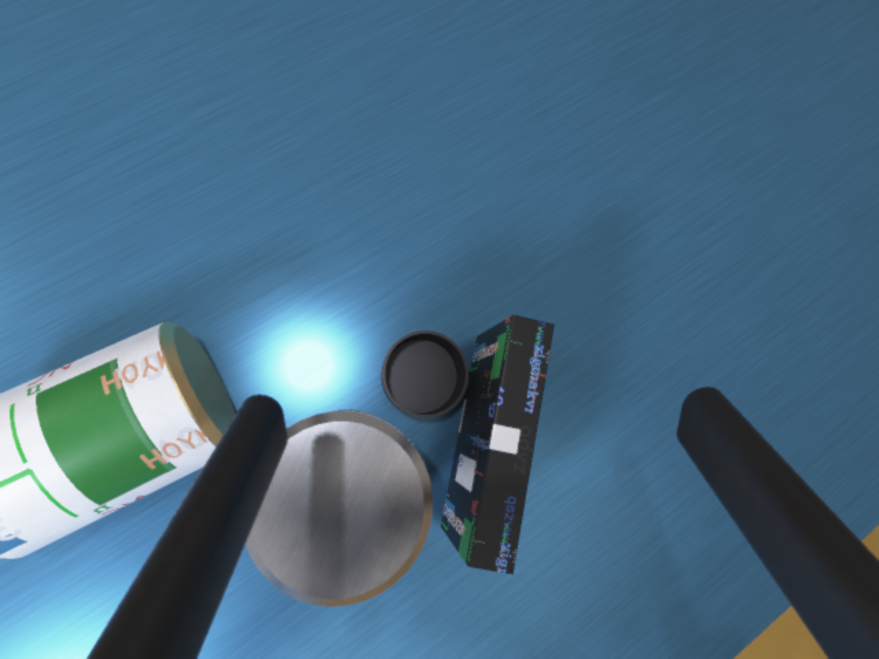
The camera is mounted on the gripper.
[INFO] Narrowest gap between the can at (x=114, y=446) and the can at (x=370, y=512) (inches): 0.9
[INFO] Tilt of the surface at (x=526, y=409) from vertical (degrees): 90
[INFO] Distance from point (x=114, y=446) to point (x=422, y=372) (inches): 6.4
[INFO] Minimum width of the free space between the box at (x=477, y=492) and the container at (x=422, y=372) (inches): 0.2
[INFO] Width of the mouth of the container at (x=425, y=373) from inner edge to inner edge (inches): 1.8
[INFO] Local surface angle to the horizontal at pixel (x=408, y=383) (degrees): 0
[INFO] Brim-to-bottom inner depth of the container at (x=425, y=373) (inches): 1.0
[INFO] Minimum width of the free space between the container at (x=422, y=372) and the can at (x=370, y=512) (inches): 0.4
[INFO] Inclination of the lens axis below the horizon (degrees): 78
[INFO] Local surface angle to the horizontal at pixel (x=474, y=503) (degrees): 89
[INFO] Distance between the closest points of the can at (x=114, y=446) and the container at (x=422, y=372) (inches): 3.2
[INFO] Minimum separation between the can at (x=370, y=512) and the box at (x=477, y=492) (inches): 1.0
